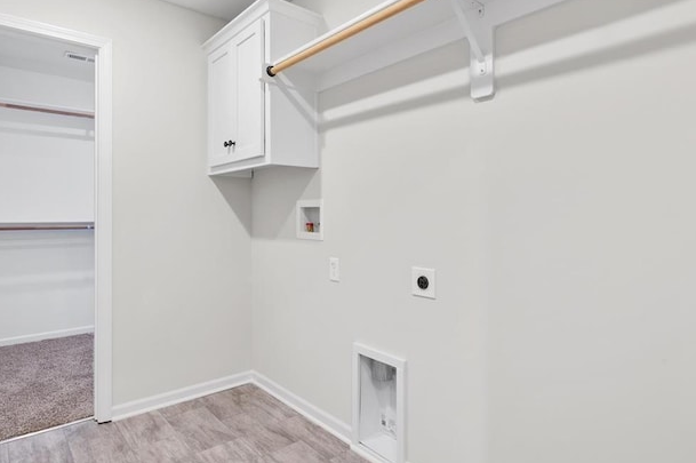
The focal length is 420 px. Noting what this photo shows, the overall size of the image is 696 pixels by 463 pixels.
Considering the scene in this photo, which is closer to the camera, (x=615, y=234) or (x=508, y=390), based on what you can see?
(x=615, y=234)

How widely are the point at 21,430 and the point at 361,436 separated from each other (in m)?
1.84

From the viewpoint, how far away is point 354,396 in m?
2.10

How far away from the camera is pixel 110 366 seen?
2393mm

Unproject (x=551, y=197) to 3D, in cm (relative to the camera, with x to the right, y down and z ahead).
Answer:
(67, -11, 140)

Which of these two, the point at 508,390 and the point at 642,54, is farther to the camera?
the point at 508,390

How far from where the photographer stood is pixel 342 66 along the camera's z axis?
84.2 inches

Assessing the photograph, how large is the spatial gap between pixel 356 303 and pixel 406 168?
2.39 ft

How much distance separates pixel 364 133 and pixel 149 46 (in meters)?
1.49

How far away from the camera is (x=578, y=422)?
53.4 inches

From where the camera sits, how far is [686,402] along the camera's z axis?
1.14 meters

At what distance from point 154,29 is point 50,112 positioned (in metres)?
1.92

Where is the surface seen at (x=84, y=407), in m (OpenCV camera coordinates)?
(-1.59, 1.06, 2.53)

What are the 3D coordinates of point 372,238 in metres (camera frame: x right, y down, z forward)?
(0.11, 0.03, 2.03)

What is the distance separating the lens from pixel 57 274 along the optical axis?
3939 millimetres

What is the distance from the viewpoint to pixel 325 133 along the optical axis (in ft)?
7.47

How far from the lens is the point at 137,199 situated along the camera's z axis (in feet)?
8.12

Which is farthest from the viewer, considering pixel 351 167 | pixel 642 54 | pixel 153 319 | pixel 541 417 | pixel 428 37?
pixel 153 319

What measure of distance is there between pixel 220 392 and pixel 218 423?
435 millimetres

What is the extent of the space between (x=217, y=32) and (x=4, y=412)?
262 centimetres

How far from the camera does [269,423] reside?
7.73ft

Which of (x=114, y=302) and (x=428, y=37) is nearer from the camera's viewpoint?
(x=428, y=37)

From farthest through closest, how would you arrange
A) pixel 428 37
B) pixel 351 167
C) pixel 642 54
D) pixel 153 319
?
pixel 153 319 → pixel 351 167 → pixel 428 37 → pixel 642 54
